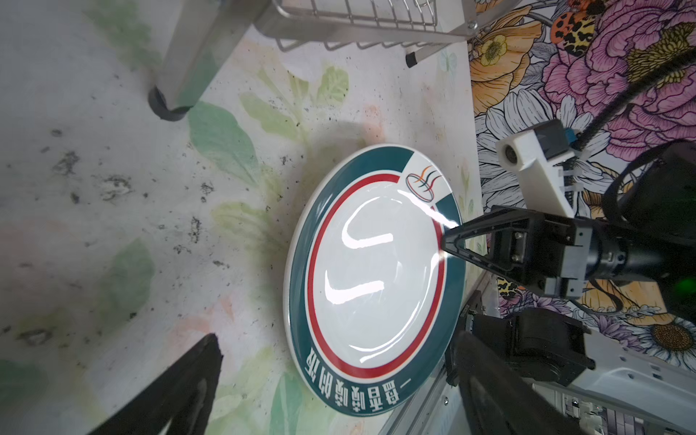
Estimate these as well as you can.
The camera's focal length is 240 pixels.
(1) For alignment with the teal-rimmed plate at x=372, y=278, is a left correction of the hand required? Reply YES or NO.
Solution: NO.
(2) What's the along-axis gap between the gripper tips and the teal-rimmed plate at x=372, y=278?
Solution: ~10.6 cm.
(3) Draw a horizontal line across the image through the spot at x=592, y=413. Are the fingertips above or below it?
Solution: Above.
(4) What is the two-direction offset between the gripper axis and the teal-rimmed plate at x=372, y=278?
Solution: 2.8 cm to the right; 6.0 cm down.
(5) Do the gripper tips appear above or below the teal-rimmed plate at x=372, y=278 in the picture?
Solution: Below.
